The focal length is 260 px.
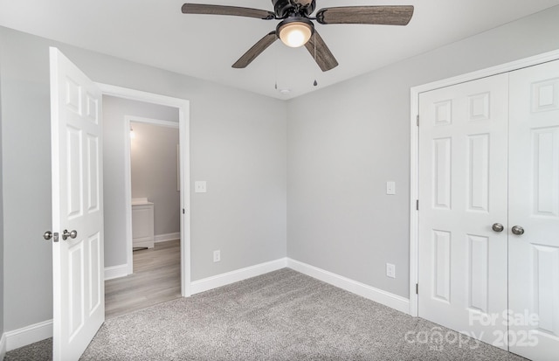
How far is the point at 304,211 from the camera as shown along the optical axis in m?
3.53

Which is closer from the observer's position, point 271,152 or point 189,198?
point 189,198

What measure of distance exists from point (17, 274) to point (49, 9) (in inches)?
75.7

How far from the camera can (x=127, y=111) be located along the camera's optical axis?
138 inches

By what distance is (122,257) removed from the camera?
11.3 ft

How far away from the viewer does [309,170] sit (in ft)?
11.3

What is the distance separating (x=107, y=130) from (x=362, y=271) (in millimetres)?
3540

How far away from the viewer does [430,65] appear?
2293mm

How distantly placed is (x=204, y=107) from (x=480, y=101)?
8.56ft

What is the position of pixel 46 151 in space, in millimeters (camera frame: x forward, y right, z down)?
(2096, -1869, -231)

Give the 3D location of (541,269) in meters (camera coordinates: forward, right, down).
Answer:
(1.79, 1.79, 0.61)

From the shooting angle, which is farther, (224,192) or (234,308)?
(224,192)

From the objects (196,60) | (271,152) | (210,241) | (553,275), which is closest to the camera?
(553,275)

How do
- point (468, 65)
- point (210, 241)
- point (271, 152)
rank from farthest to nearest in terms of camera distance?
point (271, 152) → point (210, 241) → point (468, 65)

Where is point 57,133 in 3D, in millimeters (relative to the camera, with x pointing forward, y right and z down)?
(1590, -1354, -287)

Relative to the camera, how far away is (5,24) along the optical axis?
74.5 inches

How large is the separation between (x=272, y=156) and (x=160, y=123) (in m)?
1.83

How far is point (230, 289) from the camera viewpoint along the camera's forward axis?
3.00m

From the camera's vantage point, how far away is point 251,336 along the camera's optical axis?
6.95 feet

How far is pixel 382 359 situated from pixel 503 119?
6.40 feet

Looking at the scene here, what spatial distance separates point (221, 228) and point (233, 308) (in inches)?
36.5

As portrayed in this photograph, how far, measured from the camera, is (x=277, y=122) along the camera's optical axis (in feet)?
12.1

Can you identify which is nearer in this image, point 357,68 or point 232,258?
point 357,68
